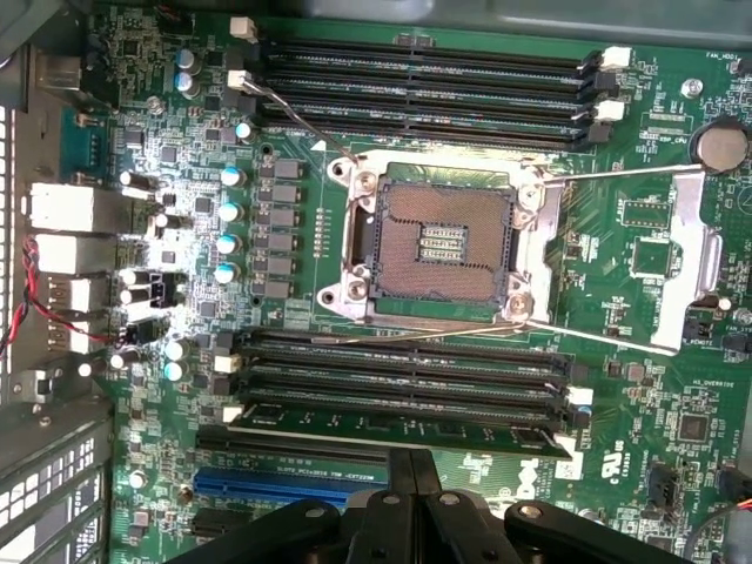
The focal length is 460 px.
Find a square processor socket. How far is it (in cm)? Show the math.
Location: (442, 237)
Opposite edges: (374, 237), (511, 245)
Size in the image = √((511 - 374)² + (245 - 237)²) = 137 px
Actual size ≈ 6.0 cm
Distance from the camera = focal length · actual size / size in the image = 460 · 6.0 / 137 = 20.1 cm
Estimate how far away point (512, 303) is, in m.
0.201
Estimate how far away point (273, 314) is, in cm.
20.9
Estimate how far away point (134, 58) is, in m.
0.202
